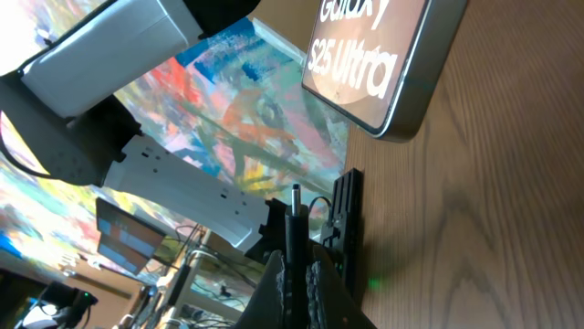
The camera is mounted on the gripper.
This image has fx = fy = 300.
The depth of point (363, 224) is 0.497 m.
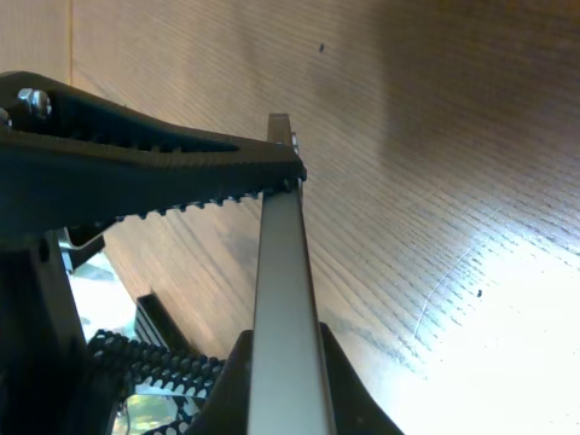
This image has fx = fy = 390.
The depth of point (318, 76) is 0.250 m.
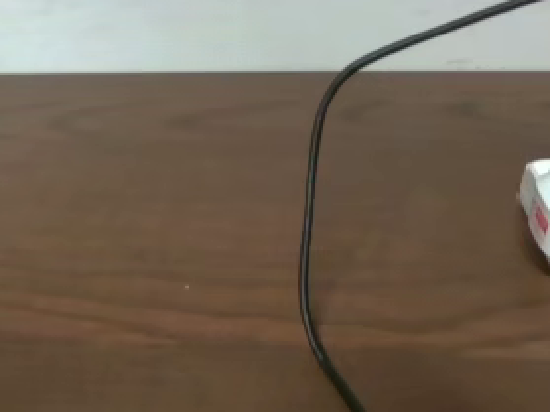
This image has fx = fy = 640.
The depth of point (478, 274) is 0.353 m.
